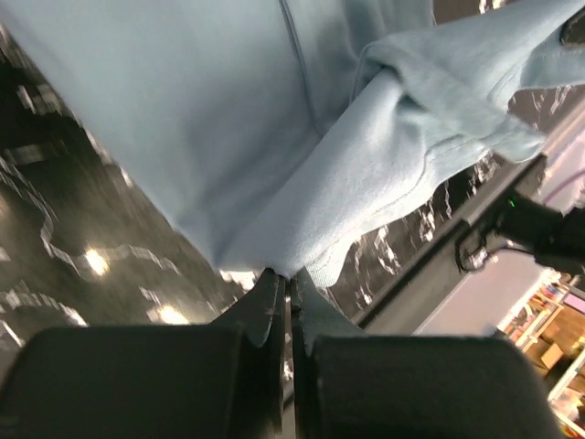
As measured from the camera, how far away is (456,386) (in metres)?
0.03

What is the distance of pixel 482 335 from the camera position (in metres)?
0.78

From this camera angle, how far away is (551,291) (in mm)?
3150

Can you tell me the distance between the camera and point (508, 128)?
170 millimetres

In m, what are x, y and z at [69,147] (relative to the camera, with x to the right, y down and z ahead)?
(-0.103, -0.034, 0.161)

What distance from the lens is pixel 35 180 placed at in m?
0.16

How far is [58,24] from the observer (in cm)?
13.9

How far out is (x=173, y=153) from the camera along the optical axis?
18.6 cm

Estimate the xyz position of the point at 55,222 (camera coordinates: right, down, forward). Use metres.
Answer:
(-0.116, 0.000, 0.172)

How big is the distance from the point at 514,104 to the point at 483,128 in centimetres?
29.1

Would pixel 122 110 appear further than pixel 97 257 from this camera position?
No

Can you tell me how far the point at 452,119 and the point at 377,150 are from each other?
0.04 m

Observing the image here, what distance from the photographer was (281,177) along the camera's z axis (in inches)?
8.48

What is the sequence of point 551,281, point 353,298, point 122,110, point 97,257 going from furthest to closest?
point 551,281
point 353,298
point 97,257
point 122,110

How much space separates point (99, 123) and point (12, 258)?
0.08 meters

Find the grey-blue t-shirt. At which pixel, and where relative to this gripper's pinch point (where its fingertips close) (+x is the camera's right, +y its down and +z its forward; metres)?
(229, 120), offset (-0.033, -0.076, 0.046)

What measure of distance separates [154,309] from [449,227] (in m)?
0.35

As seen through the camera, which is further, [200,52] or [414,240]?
[414,240]
